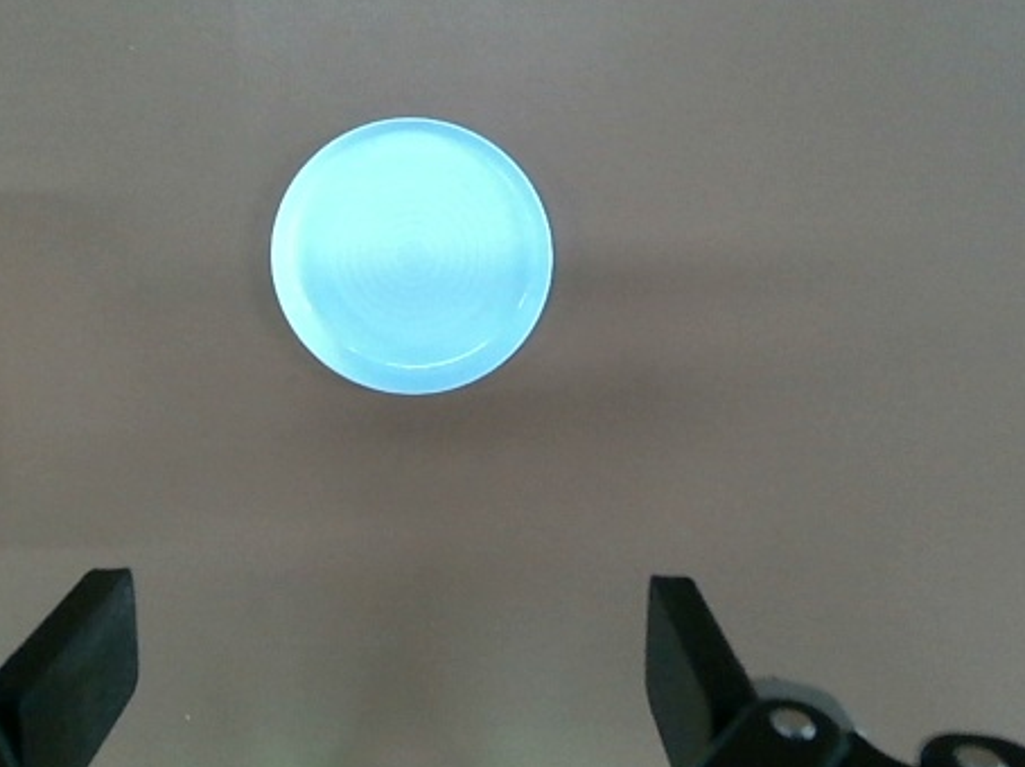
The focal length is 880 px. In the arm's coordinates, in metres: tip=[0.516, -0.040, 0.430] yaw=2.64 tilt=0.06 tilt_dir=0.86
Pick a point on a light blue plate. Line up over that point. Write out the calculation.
Light blue plate: pixel (414, 235)
Spot straight below the gripper: (442, 255)
Error right in the picture ≈ -0.019 m
Error up in the picture ≈ 0.014 m
Picture right, in the arm's axes = (cos(yaw), sin(yaw)) = (cos(2.64), sin(2.64)) = (-0.877, 0.481)
Picture up, in the arm's axes = (-sin(yaw), cos(yaw)) = (-0.481, -0.877)
Move = error right × picture right + error up × picture up = -0.019 × (-0.877, 0.481) + 0.014 × (-0.481, -0.877) = (0.010, -0.021) m
Goal = tip + move = (0.516, -0.040) + (0.010, -0.021) = (0.526, -0.061) m
Distance to move = √(0.010² + (-0.021)²) = 0.023 m
Lined up before moving (within 0.02 m)? 0.023 ≥ 0.02, so no
